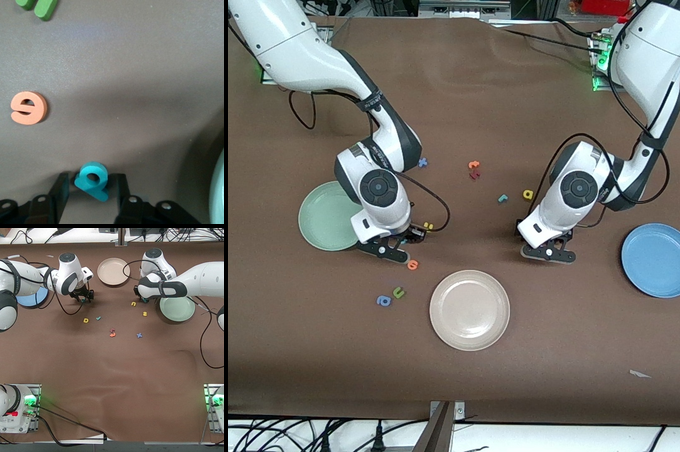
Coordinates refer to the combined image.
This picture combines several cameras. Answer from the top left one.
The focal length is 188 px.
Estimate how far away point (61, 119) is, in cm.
15.1
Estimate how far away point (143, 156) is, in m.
0.156
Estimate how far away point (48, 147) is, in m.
0.154
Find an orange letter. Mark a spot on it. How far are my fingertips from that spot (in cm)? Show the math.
Where the fingertips would meet: pixel (93, 184), depth ≈ 16.4 cm
Orange letter: pixel (29, 108), depth ≈ 14.1 cm
Ahead = object depth − fingertip depth = 14.1 − 16.4 = -2.3 cm
Right of the fingertips ≈ -4.7 cm
Down from the fingertips ≈ -6.6 cm
Straight-line distance = √(ahead² + right² + down²) = √((-2.3)² + (-4.7)² + (-6.6)²) = 8.4 cm
